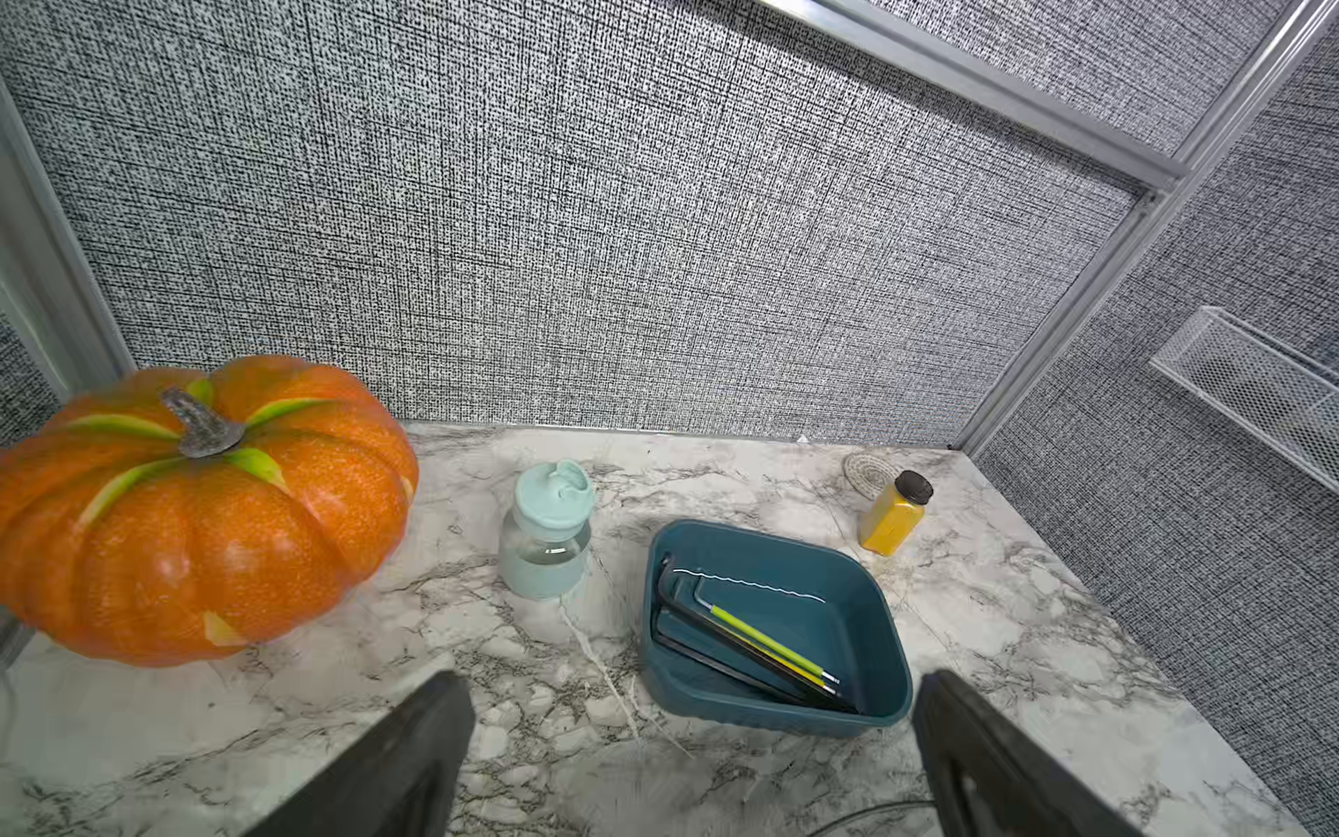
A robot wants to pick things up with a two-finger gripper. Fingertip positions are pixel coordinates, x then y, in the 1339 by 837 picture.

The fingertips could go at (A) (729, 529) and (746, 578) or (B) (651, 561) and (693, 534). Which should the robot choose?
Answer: A

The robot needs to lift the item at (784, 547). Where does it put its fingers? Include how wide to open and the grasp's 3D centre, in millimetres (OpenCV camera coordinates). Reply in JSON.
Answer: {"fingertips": [[737, 677], [771, 633]], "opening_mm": 61, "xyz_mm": [70, 205, 447]}

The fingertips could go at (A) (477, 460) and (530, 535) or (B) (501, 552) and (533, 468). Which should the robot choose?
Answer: B

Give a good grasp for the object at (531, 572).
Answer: [[498, 509], [600, 522]]

